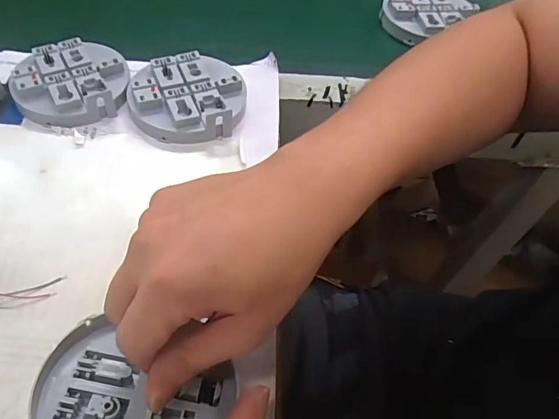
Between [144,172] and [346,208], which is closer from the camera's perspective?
[346,208]

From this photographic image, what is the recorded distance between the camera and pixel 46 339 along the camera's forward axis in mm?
260

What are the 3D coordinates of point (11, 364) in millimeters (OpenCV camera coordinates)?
(-160, 93, 249)

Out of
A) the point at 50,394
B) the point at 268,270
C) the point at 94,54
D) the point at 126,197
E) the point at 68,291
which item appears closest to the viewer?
the point at 268,270

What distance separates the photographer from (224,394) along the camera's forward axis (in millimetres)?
238

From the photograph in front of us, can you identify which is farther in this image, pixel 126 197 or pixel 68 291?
pixel 126 197

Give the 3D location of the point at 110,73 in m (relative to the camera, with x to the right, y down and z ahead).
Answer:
(-0.152, -0.121, 0.398)

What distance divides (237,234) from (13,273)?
0.184 meters

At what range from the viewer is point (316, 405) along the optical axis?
1.270ft

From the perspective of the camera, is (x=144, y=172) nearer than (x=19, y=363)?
No

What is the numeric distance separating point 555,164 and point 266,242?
16.56 inches

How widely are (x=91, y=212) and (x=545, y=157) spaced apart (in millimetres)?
445

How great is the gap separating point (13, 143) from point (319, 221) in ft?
0.940

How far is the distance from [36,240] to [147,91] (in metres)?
0.155

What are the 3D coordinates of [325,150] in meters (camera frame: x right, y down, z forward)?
(0.022, -0.029, 0.237)

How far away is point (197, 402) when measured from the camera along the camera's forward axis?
234 millimetres

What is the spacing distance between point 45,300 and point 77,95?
0.599 feet

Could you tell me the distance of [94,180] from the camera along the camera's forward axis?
0.345 m

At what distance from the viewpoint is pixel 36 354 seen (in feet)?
0.832

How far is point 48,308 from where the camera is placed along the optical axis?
10.77 inches

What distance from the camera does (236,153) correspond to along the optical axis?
0.379 meters

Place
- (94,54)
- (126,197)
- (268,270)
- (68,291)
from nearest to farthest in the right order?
(268,270) < (68,291) < (126,197) < (94,54)

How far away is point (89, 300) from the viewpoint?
0.281 metres
